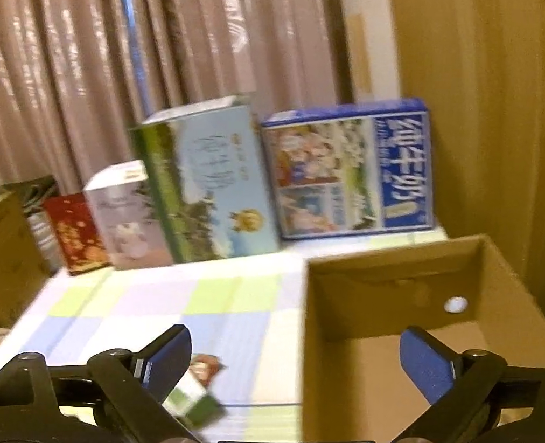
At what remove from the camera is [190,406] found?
15.55 inches

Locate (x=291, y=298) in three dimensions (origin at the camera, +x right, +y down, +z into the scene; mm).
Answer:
(27, 114, 592)

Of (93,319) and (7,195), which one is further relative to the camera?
(7,195)

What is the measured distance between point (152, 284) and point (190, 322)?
151 millimetres

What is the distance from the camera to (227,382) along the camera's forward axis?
0.466 m

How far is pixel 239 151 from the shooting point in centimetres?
63.3

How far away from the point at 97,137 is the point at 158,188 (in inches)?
44.14

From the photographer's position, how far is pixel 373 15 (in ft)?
2.581

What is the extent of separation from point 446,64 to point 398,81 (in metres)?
0.098

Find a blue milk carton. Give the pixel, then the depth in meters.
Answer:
(351, 170), 0.660 meters

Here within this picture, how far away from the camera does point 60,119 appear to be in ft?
5.075

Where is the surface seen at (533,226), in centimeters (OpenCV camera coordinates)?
(58.9, 0.7, 77.3)

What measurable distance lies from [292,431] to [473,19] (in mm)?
718

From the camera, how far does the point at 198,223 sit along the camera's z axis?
698mm

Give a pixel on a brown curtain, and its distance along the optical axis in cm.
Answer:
(135,24), 135.3 cm

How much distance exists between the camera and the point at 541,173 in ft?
2.357

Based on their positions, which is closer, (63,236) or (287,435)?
(287,435)

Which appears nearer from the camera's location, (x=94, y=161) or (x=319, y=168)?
(x=319, y=168)

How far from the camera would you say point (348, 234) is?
714mm
